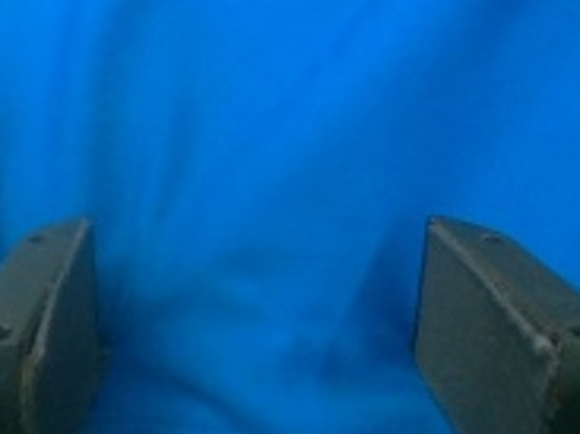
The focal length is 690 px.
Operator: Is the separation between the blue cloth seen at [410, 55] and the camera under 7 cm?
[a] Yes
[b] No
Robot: b
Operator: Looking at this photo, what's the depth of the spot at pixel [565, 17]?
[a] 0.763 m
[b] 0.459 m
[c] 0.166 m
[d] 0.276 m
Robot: c
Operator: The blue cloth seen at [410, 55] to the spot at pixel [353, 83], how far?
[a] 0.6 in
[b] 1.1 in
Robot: a
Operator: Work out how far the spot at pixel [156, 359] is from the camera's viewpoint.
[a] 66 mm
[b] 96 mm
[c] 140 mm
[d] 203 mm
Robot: b
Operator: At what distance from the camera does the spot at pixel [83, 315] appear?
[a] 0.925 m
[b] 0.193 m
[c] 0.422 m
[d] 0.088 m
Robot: d
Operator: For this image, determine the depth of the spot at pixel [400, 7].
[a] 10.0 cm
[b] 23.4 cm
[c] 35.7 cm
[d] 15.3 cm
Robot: d
